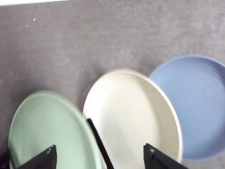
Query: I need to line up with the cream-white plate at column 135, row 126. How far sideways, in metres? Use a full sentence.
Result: Lining my fingers up with the cream-white plate at column 135, row 126 takes a sideways move of 0.058 m to the right.
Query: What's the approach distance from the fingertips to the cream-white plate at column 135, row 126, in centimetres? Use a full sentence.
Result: Measured along the approach axis, the fingertips are short of the cream-white plate at column 135, row 126 by 20.9 cm.
